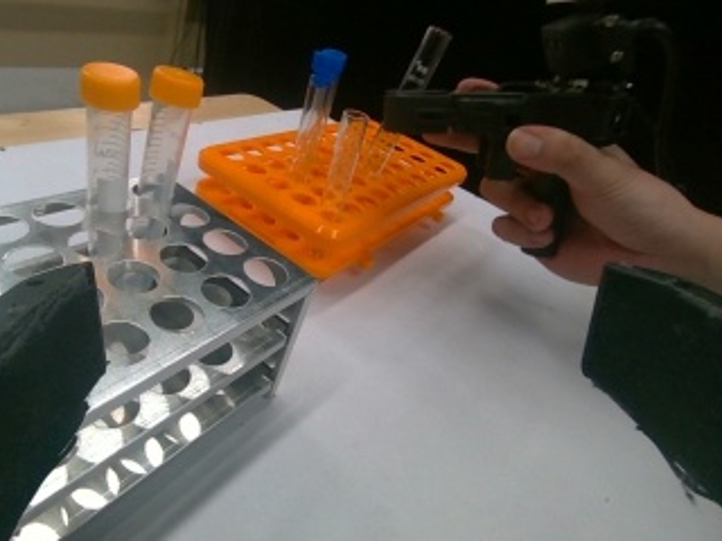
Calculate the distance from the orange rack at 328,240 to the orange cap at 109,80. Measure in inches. My estimate is 6.4 in.
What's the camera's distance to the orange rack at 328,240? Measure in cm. Roughly 29.9 cm.
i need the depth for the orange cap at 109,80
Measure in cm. The camera is 17.1 cm from the orange cap at 109,80.
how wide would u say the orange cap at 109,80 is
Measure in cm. Just about 1.9 cm.
